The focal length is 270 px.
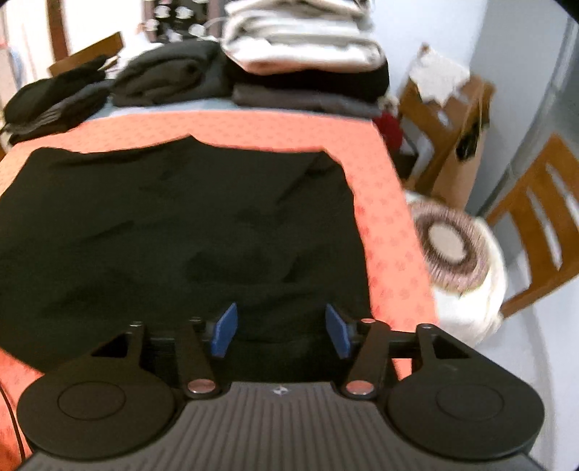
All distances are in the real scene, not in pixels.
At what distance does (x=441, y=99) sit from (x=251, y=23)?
0.784 meters

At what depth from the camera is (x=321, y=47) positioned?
0.328 metres

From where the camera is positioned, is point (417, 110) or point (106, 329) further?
point (417, 110)

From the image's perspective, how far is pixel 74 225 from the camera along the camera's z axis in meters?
0.233

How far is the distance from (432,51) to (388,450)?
1.166 meters

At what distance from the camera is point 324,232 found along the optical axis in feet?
0.796

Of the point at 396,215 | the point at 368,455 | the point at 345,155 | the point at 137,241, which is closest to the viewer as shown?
the point at 368,455

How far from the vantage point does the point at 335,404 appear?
0.050m

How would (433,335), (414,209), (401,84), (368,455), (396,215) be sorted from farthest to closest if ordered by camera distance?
(401,84), (414,209), (396,215), (433,335), (368,455)

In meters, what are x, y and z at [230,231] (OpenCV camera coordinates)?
(-0.046, -0.011, 0.234)

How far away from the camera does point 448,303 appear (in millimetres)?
594

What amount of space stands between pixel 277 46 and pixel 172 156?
231mm

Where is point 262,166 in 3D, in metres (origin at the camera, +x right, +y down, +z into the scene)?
(-0.022, -0.085, 0.291)

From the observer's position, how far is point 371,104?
39.8 centimetres

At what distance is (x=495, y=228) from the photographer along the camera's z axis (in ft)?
2.441

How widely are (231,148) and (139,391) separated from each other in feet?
0.987

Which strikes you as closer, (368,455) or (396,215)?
(368,455)

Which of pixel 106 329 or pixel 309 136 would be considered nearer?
pixel 106 329

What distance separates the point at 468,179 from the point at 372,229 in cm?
67.2

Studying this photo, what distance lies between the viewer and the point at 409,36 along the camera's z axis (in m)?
0.768

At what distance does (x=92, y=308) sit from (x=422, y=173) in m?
0.992

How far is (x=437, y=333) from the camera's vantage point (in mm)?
78

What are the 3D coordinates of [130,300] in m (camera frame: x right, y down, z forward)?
(-0.125, 0.047, 0.192)
